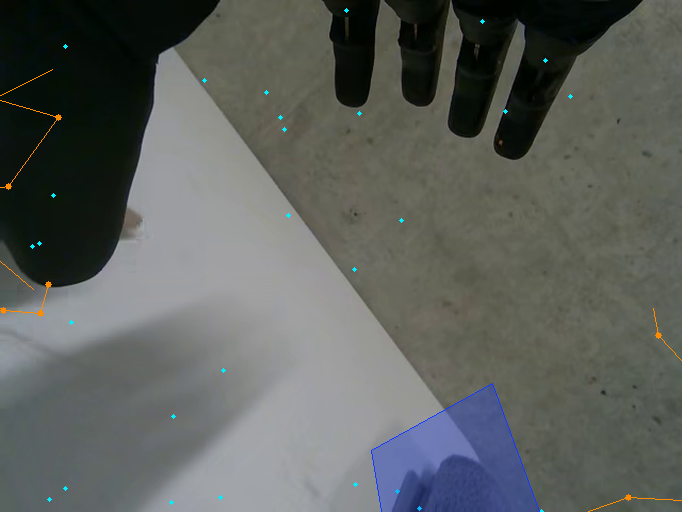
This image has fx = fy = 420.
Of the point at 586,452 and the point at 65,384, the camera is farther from the point at 586,452.
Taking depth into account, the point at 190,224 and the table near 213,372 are 162 millimeters apart.
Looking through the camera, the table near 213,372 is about 308 millimeters away.
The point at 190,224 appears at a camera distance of 409 millimeters.
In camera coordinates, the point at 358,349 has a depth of 550 millimeters.
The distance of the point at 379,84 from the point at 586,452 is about 639 millimeters.
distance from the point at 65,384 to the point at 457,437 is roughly 572 millimeters
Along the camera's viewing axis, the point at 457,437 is 636 millimeters out.
